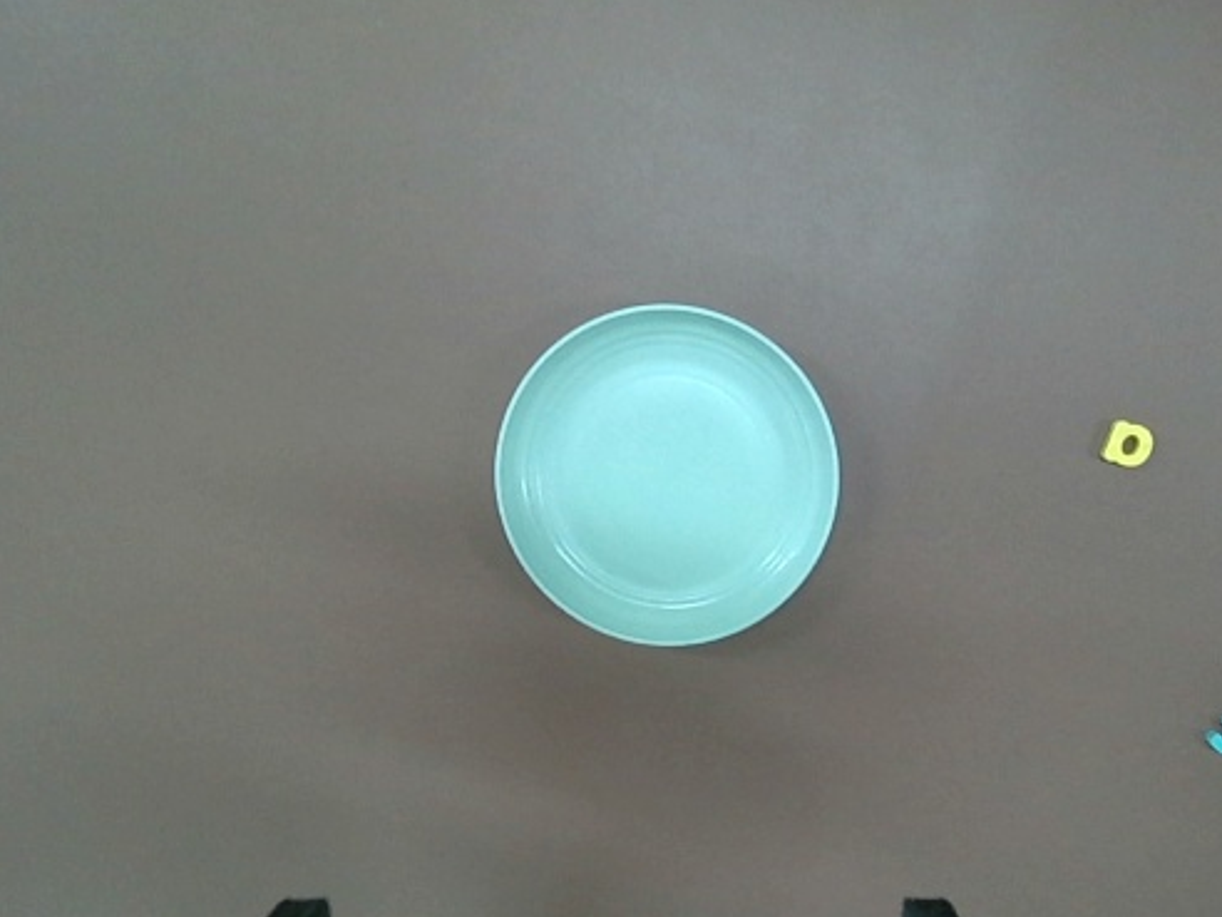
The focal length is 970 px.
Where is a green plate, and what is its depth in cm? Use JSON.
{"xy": [664, 473], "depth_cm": 57.0}
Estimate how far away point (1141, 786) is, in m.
0.60
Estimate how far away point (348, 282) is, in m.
0.56
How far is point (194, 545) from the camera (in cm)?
60.4
